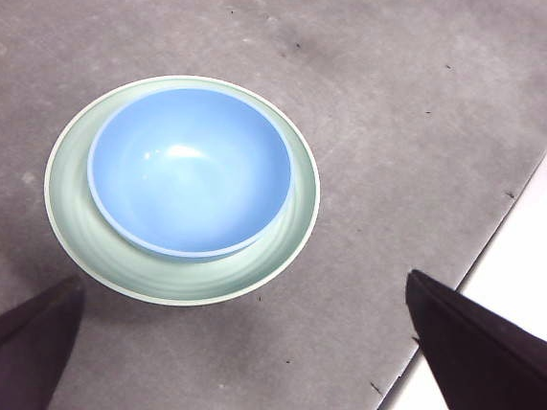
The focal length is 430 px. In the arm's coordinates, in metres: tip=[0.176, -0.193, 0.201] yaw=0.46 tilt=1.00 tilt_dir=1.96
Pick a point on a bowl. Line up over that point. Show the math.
Bowl: at (190, 169)
Spot straight below the gripper: (221, 405)
Error right in the picture ≈ -0.031 m
Error up in the picture ≈ 0.161 m
Picture right, in the arm's axes = (cos(yaw), sin(yaw)) = (cos(0.46), sin(0.46)) = (0.896, 0.444)
Picture up, in the arm's axes = (-sin(yaw), cos(yaw)) = (-0.444, 0.896)
Move = error right × picture right + error up × picture up = -0.031 × (0.896, 0.444) + 0.161 × (-0.444, 0.896) = (-0.099, 0.130) m
Goal = tip + move = (0.176, -0.193) + (-0.099, 0.130) = (0.077, -0.063) m
Distance to move = √((-0.099)² + 0.130²) = 0.163 m
Lined up to begin with (within 0.02 m)? 0.163 ≥ 0.02, so no
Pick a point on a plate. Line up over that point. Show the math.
Plate: at (98, 248)
Spot straight below the gripper: (221, 405)
Error right in the picture ≈ -0.076 m
Error up in the picture ≈ 0.071 m
Picture right, in the arm's axes = (cos(yaw), sin(yaw)) = (cos(0.46), sin(0.46)) = (0.896, 0.444)
Picture up, in the arm's axes = (-sin(yaw), cos(yaw)) = (-0.444, 0.896)
Move = error right × picture right + error up × picture up = -0.076 × (0.896, 0.444) + 0.071 × (-0.444, 0.896) = (-0.100, 0.030) m
Goal = tip + move = (0.176, -0.193) + (-0.100, 0.030) = (0.076, -0.163) m
Distance to move = √((-0.100)² + 0.030²) = 0.104 m
Lined up to begin with (within 0.02 m)? 0.104 ≥ 0.02, so no
